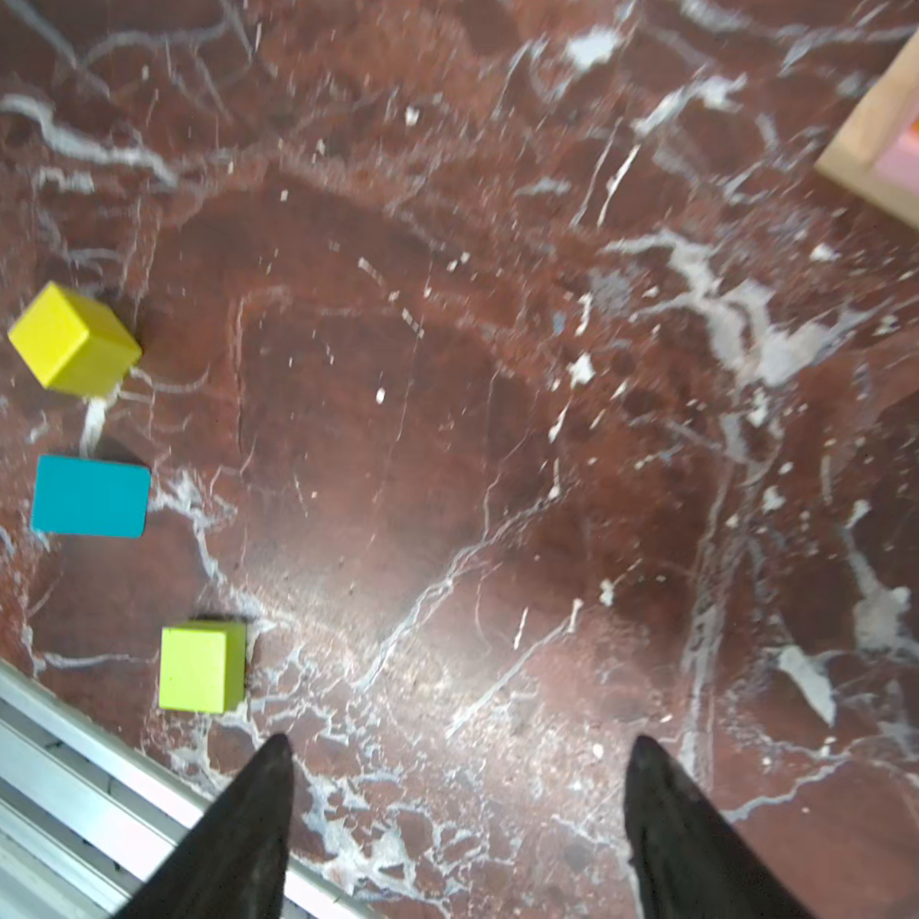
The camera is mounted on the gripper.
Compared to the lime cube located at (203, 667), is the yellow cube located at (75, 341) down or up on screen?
Up
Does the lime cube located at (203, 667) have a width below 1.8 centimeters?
No
